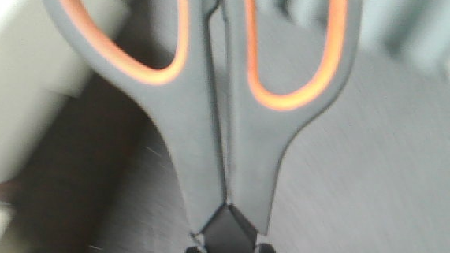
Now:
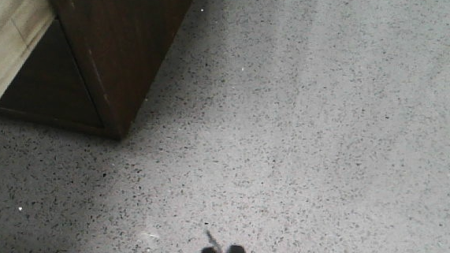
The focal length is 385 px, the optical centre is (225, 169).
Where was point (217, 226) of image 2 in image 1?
out of view
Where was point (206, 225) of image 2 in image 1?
out of view
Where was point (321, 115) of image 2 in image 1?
out of view
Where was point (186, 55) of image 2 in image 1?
[131, 202]
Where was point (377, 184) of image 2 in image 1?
out of view
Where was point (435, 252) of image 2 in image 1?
out of view
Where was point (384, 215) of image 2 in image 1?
out of view
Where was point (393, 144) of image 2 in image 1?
out of view
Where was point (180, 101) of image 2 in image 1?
[120, 252]
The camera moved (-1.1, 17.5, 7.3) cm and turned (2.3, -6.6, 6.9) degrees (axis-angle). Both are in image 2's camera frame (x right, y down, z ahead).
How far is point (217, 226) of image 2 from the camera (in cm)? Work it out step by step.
Match in image 1: out of view, so can't triangulate
Depth by eye: about 28.1 cm
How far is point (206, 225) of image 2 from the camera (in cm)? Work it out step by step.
Match in image 1: out of view, so can't triangulate
Depth by eye: about 28.1 cm
